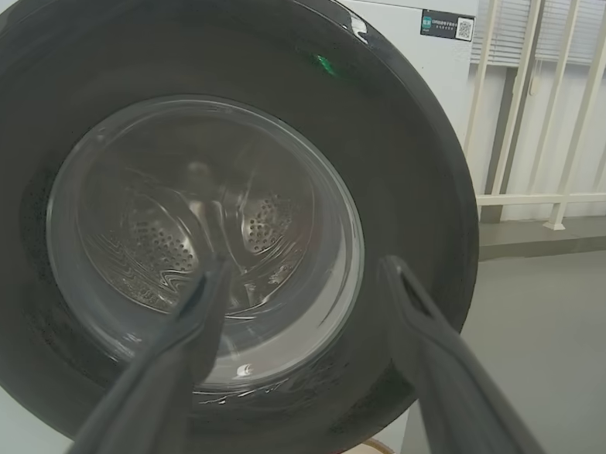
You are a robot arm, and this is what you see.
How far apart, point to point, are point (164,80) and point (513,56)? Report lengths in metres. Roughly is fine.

1.49 m

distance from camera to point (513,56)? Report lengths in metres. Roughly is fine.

1.36 m

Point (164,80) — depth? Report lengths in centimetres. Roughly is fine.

27 cm

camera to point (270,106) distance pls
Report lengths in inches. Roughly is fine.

11 in

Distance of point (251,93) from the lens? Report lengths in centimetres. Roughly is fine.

28 cm

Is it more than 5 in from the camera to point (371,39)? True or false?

true

